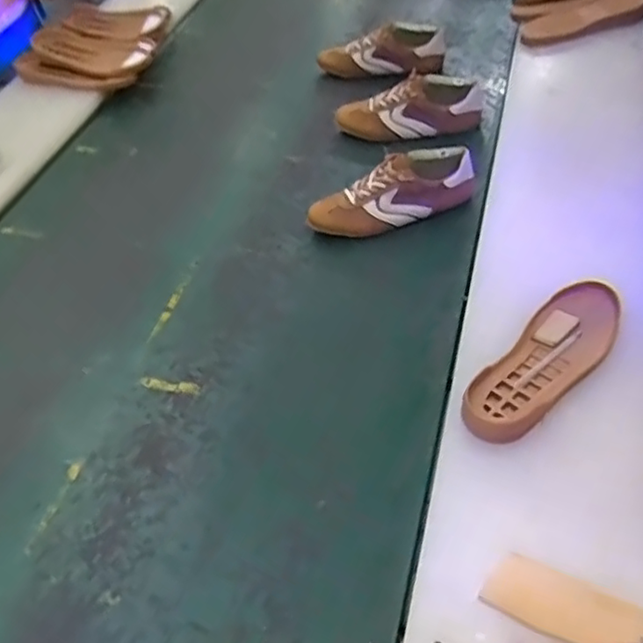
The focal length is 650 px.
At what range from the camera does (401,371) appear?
32.97 inches

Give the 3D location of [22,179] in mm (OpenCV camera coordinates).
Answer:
(-595, -282, 1298)

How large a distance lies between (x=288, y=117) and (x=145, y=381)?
2.342 ft

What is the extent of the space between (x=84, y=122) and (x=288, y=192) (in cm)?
56.9

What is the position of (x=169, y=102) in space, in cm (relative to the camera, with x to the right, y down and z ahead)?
(-32.6, -46.9, 139.8)

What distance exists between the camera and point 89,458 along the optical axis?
826 mm

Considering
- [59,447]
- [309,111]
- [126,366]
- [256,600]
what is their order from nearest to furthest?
[256,600]
[59,447]
[126,366]
[309,111]

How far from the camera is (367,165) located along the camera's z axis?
3.869ft

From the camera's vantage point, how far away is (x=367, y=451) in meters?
0.753

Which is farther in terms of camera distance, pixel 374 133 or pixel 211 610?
pixel 374 133

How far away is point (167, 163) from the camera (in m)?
1.373

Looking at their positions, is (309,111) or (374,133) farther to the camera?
(309,111)

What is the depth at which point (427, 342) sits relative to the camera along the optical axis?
869 millimetres

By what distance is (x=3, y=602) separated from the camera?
70.1 cm

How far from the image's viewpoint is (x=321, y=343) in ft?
2.915

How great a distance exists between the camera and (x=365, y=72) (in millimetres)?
1425

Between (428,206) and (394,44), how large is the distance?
0.511 metres

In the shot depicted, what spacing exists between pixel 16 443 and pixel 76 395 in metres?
0.098

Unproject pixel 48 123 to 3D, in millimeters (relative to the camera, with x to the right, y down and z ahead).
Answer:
(-572, -416, 1370)

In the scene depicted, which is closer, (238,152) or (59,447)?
(59,447)

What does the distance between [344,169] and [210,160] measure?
0.311m

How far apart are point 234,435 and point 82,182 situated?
81.8 centimetres

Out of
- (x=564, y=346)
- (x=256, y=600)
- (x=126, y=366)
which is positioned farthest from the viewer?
(x=126, y=366)
